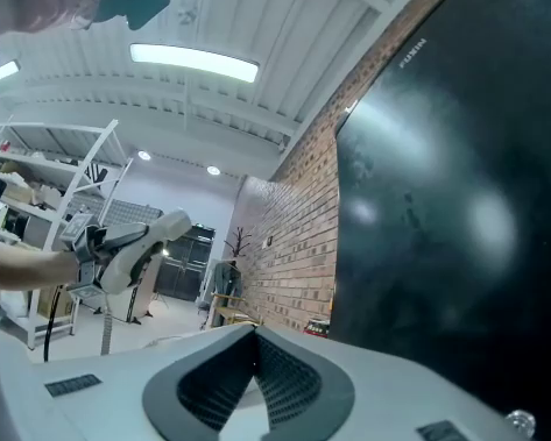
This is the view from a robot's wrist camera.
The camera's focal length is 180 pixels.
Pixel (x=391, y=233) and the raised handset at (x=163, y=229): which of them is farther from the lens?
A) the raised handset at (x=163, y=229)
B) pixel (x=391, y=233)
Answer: A
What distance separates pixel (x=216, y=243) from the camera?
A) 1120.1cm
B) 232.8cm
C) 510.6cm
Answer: C
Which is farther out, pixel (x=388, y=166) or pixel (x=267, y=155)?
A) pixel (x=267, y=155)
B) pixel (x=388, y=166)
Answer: A
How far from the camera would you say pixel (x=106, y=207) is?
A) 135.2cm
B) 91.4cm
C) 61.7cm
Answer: A
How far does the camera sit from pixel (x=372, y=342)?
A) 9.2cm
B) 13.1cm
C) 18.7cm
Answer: B
